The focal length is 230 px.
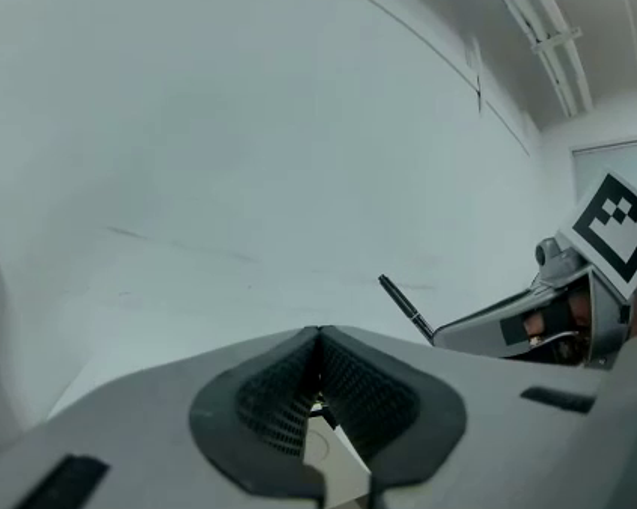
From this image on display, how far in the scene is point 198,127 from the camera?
1.449 ft

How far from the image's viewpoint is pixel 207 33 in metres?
0.396

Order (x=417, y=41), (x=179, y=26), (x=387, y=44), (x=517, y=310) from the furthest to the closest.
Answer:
(x=417, y=41)
(x=387, y=44)
(x=179, y=26)
(x=517, y=310)

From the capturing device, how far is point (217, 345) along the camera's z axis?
20.56 inches

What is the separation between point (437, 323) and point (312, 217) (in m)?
0.702

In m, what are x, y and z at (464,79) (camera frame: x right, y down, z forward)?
(0.829, -0.936, 0.903)

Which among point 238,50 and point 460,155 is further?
point 460,155

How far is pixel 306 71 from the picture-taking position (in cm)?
53.4

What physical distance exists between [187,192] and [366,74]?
2.266 feet

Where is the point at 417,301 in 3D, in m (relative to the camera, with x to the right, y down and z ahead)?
(0.367, 0.183, 0.817)

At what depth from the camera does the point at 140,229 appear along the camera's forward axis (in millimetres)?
422

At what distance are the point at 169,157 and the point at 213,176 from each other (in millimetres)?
112

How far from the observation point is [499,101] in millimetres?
1132

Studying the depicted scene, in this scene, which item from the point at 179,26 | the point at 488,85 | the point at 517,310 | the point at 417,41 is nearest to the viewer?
the point at 517,310

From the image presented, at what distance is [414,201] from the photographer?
763mm

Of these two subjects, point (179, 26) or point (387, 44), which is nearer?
point (179, 26)

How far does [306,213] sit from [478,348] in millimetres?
496

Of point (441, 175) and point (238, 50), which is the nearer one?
point (238, 50)

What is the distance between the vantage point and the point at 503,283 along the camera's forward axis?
118.4cm

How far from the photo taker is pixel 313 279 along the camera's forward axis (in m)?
0.618

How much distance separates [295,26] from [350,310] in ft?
2.988

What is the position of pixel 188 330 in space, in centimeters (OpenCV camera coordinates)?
(-30.1, 18.7, 49.2)

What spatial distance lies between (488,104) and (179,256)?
5.734 feet
